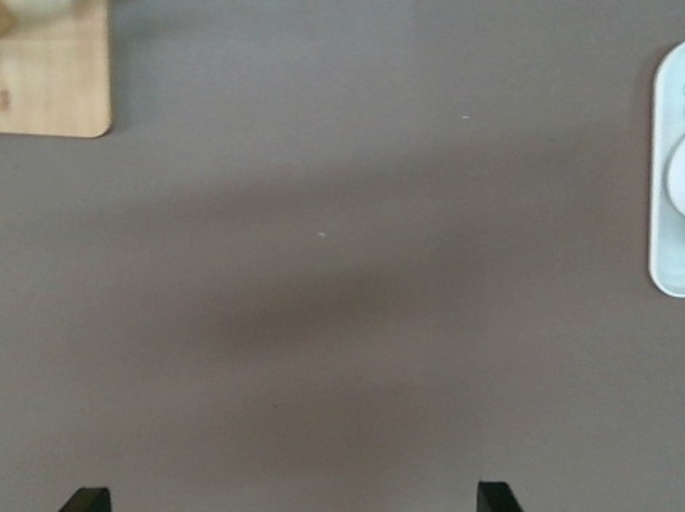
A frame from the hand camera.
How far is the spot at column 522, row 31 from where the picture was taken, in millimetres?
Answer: Maybe 476 mm.
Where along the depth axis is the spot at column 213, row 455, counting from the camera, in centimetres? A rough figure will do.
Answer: I'd say 55 cm.
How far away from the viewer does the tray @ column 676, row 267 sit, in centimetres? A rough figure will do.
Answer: Around 54 cm.
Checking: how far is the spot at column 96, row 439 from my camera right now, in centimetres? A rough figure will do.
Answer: 54 cm.
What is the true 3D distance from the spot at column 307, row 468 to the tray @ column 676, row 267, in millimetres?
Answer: ~376 mm
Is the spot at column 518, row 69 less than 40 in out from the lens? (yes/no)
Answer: Yes.
